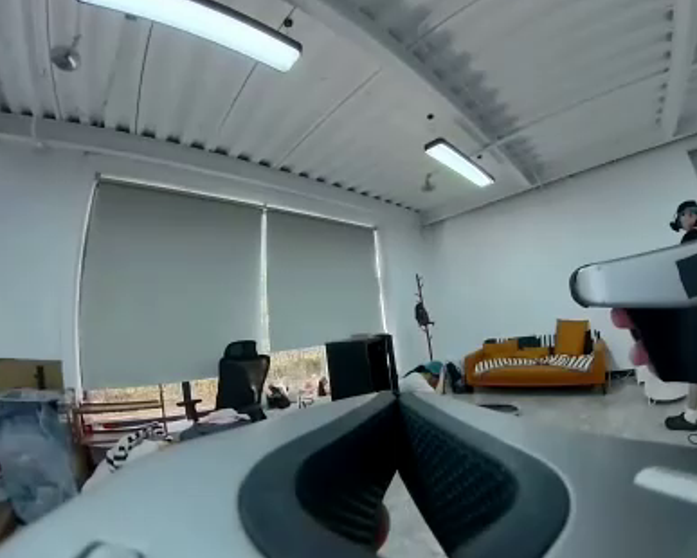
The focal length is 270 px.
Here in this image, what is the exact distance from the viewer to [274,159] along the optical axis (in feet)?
8.446

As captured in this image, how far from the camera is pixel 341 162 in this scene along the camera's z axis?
8.860ft

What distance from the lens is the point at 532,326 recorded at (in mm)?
3025

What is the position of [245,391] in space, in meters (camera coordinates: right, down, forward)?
(-0.860, 0.926, 2.148)

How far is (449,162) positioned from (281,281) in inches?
81.07

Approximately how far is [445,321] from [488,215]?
1.754m

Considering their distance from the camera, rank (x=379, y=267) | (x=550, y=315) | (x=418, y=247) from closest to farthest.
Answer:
(x=550, y=315), (x=379, y=267), (x=418, y=247)

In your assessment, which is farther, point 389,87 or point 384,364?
point 384,364

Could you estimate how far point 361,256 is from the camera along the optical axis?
3684mm

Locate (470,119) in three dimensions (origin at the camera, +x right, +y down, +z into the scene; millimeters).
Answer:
(947, -1282, 1809)

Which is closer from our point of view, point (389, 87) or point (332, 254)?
point (389, 87)

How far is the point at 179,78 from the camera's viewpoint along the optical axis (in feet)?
4.810

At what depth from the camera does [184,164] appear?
2195 mm

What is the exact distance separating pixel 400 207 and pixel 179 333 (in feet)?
10.683

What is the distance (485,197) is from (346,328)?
8.662 ft

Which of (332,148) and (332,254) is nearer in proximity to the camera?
(332,148)

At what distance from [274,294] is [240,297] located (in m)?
0.358

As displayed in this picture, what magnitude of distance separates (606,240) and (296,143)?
3.626 meters

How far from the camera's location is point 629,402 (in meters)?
1.590

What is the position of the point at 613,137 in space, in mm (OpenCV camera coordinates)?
(2853, -1555, 1887)

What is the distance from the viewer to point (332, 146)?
242.1 centimetres

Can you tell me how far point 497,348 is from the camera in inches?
124.82

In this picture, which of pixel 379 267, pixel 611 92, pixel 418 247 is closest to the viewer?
pixel 611 92
